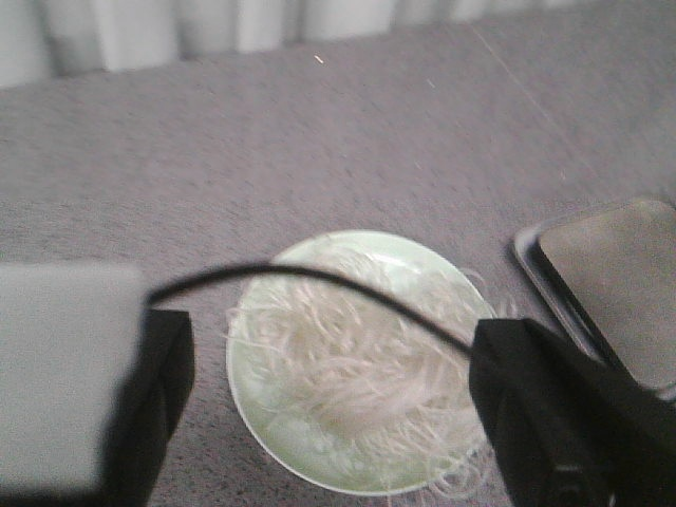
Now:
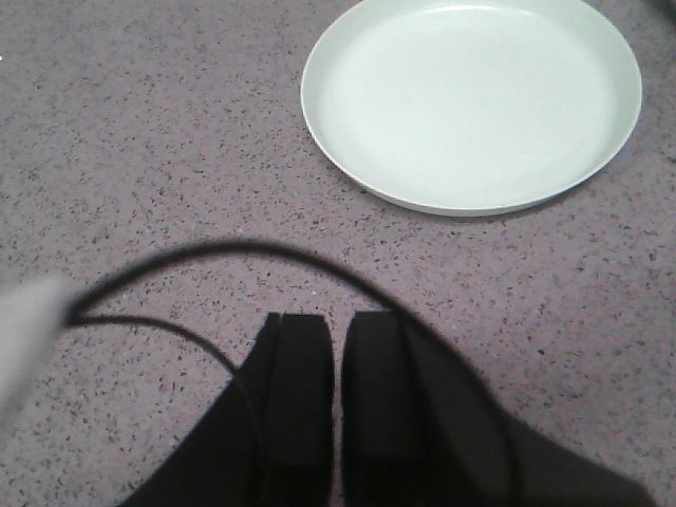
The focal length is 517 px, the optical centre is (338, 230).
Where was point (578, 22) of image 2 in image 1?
[459, 288]
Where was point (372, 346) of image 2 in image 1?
on the gripper
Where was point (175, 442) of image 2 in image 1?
out of view
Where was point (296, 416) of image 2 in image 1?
on the gripper
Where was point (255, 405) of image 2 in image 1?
on the gripper
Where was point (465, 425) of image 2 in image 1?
on the gripper
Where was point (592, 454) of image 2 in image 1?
out of view
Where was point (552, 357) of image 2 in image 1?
out of view
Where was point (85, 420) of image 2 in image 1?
out of view
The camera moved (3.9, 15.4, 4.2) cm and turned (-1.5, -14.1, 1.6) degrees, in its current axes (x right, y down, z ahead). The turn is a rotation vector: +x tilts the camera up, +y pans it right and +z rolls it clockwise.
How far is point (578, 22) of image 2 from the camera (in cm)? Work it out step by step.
Match in image 1: (459, 288)
Lens distortion: small
Without the rotation = (459, 288) rotated by (1.5, 14.1, -1.6) degrees = (606, 274)
Parallax in y = 274 - 22 = 252 px
Pixels from centre = 274 - 230 = 44 px
Depth = (focal length * move down - pixels from centre * move ahead) / parallax = (517 * 15.4 - 44 * 4.2) / 252 = (7961.8 - 184.8) / 252 = 7777 / 252 = 30.9 cm
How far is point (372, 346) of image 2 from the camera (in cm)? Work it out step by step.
Match in image 1: it moves with the camera, so can't triangulate
Depth ≈ 10.3 cm
